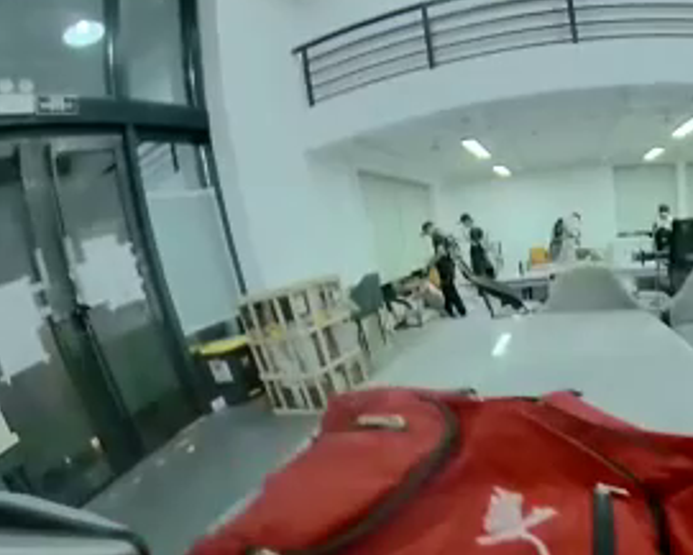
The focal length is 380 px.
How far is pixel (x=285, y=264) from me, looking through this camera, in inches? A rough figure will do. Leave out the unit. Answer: 167
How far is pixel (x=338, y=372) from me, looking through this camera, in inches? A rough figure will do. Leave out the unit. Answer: 116
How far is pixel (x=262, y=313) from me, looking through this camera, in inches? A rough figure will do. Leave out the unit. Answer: 114
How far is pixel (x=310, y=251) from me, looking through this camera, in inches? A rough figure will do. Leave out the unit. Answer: 181
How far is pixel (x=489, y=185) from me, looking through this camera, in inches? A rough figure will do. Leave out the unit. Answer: 224
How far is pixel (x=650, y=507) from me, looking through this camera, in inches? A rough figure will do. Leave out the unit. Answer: 8
